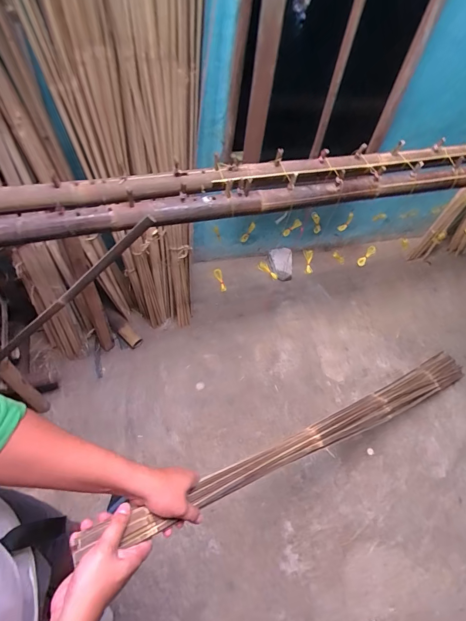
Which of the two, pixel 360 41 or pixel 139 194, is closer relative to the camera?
pixel 139 194

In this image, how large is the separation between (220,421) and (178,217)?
0.918 meters

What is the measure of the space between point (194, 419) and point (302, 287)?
972 millimetres

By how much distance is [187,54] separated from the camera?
47.41 inches

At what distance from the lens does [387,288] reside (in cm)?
200.2

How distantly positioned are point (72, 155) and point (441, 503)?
6.591 feet

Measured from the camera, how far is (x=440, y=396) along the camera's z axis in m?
1.670

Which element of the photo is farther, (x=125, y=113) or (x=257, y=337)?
(x=257, y=337)

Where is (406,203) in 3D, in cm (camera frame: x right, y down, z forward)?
(99.3, -61.4, 188.7)

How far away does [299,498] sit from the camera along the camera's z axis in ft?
4.486

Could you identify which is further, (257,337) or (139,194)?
(257,337)

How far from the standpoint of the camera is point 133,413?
1.424m

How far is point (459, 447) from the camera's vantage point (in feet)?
5.115

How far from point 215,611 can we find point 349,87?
6.293ft

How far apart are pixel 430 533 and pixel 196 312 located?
138.5cm

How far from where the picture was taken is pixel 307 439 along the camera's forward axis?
81.2 cm

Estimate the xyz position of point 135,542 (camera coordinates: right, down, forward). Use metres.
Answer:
(-0.137, 0.326, 0.462)

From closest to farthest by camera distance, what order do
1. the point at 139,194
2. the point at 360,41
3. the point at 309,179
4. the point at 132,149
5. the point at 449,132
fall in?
the point at 139,194 → the point at 309,179 → the point at 360,41 → the point at 132,149 → the point at 449,132

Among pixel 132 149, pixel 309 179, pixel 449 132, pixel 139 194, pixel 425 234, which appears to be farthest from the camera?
pixel 425 234

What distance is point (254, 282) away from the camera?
1.848 meters

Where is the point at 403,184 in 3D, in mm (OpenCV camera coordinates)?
(569, -422, 1103)

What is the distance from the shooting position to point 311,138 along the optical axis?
1407mm

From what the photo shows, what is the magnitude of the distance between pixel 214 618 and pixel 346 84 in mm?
1935
